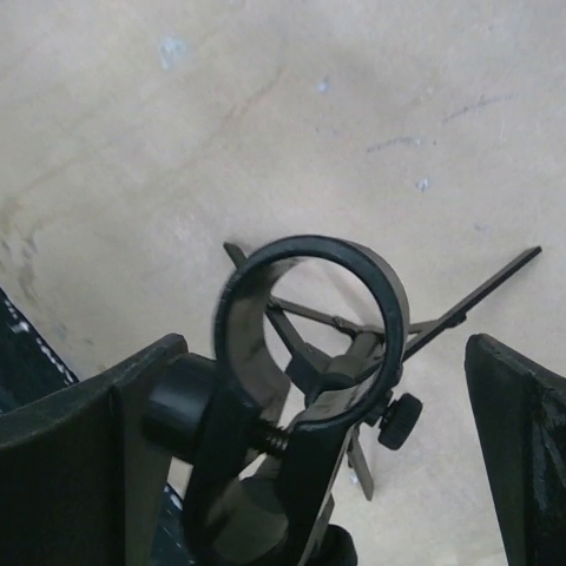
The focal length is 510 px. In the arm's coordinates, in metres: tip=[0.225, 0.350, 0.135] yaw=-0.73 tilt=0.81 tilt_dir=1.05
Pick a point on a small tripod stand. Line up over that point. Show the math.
Small tripod stand: pixel (397, 418)
Going straight down, the gripper lands at: (379, 294)
Error right in the image ≈ 0.016 m
Error up in the image ≈ -0.036 m
Image right, in the arm's axes = (cos(yaw), sin(yaw)) = (cos(-0.73), sin(-0.73)) = (0.745, -0.667)
Image up, in the arm's axes = (-sin(yaw), cos(yaw)) = (0.667, 0.745)
Move = error right × image right + error up × image up = 0.016 × (0.745, -0.667) + (-0.036) × (0.667, 0.745) = (-0.012, -0.037) m
Target = tip + move = (0.225, 0.350) + (-0.012, -0.037) = (0.213, 0.313) m
Length of the move = √((-0.012)² + (-0.037)²) = 0.039 m
Lined up before moving (within 0.02 m)? 0.039 ≥ 0.02, so no
